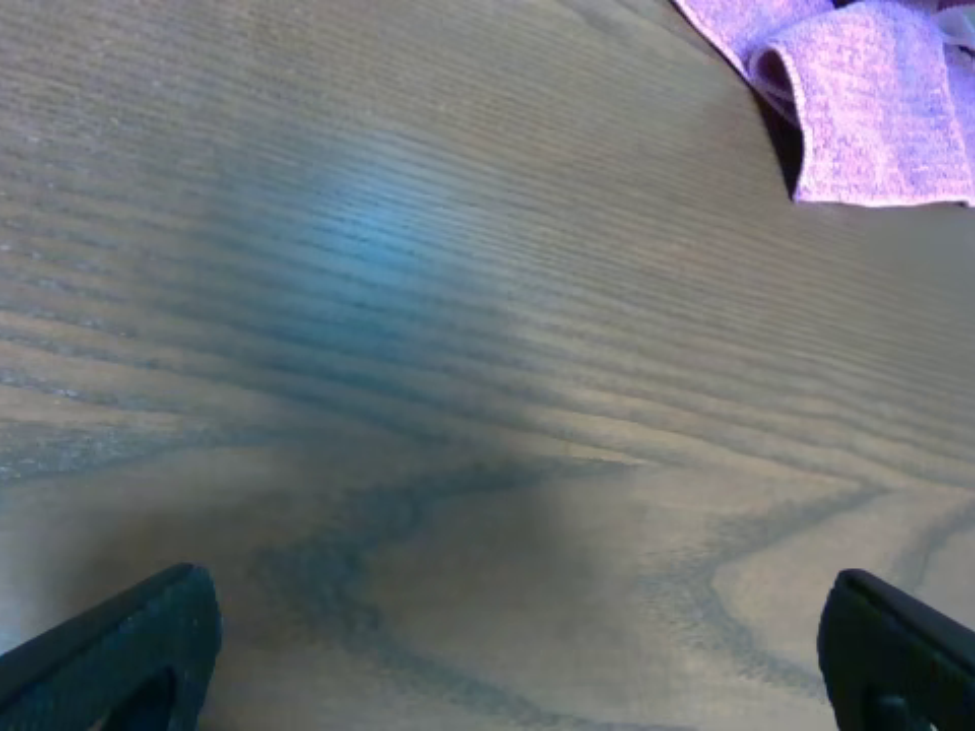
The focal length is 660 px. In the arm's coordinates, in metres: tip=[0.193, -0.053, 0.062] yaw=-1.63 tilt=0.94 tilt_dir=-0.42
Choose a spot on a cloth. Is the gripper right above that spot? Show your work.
Cloth: pixel (917, 110)
Where the gripper would land: (371, 616)
Error right in the image ≈ 0.257 m
Error up in the image ≈ 0.249 m
Image right, in the arm's axes = (cos(yaw), sin(yaw)) = (cos(-1.63), sin(-1.63)) = (-0.059, -0.998)
Image up, in the arm's axes = (-sin(yaw), cos(yaw)) = (0.998, -0.059)
Move = error right * image right + error up * image up = 0.257 * (-0.059, -0.998) + 0.249 * (0.998, -0.059) = (0.233, -0.271) m
Goal = tip + move = (0.193, -0.053) + (0.233, -0.271) = (0.426, -0.324) m
Length of the move = sqrt(0.233^2 + (-0.271)^2) = 0.357 m
Lined up (within 0.02 m)? 0.357 >= 0.02, so no
